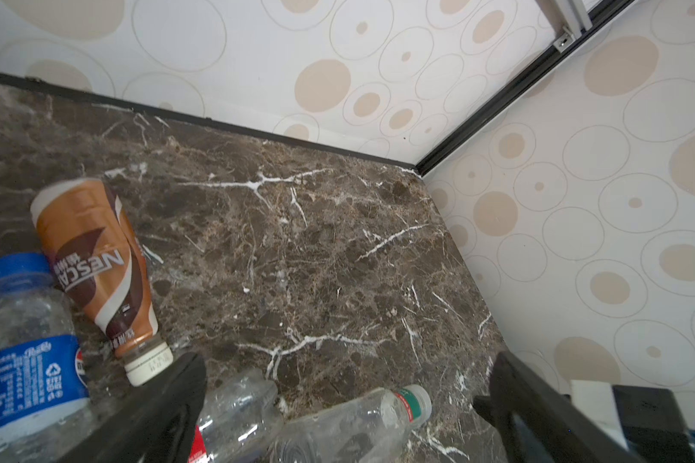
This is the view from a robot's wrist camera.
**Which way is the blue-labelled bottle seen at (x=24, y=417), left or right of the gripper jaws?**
Left.

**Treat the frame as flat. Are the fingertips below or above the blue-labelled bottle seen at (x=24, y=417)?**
Above.

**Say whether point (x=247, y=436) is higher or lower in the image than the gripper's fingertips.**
Lower.

